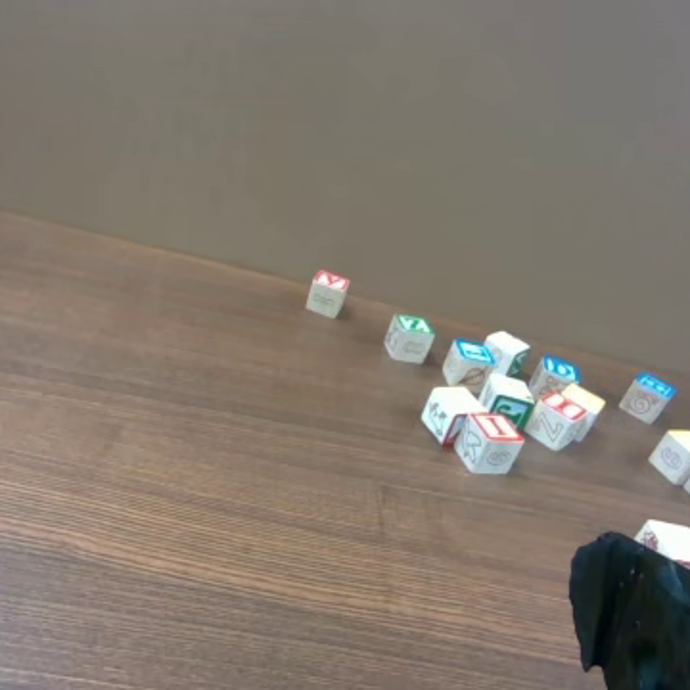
With x increasing rightward in the image, would sorting the list [the cream cube at x=451, y=403, the white cube at x=673, y=539] by ascending x leave it unchanged?
yes

In which direction, rightward or leftward from the camera, would a sideways sweep of the white cube at x=673, y=539 bring it into contact with the cream cube at x=451, y=403?
leftward

